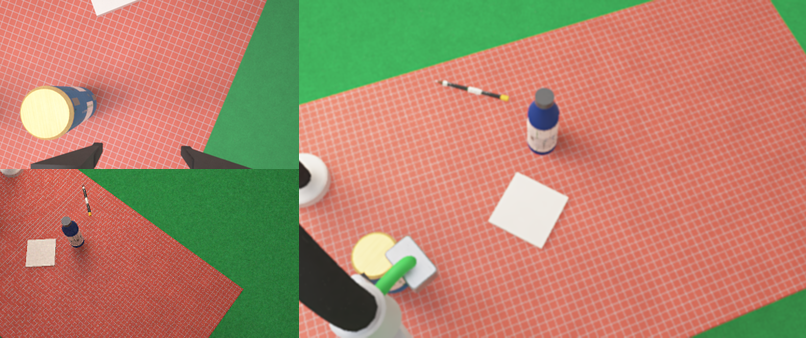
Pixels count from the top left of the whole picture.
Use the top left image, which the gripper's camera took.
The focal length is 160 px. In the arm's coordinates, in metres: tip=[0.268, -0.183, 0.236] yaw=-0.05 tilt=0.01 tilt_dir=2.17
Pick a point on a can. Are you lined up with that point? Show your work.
Can: at (56, 110)
Where the gripper would land: (138, 120)
Error right in the picture ≈ -0.101 m
Error up in the picture ≈ 0.033 m
Picture right, in the arm's axes = (cos(yaw), sin(yaw)) = (cos(-0.05), sin(-0.05)) = (0.999, -0.050)
Picture up, in the arm's axes = (-sin(yaw), cos(yaw)) = (0.050, 0.999)
Move = error right · picture right + error up · picture up = -0.101 · (0.999, -0.050) + 0.033 · (0.050, 0.999) = (-0.099, 0.038) m
Target = tip + move = (0.268, -0.183) + (-0.099, 0.038) = (0.169, -0.145) m
Distance to move = √((-0.099)² + 0.038²) = 0.106 m
Lined up (within 0.02 m)? 0.106 ≥ 0.02, so no
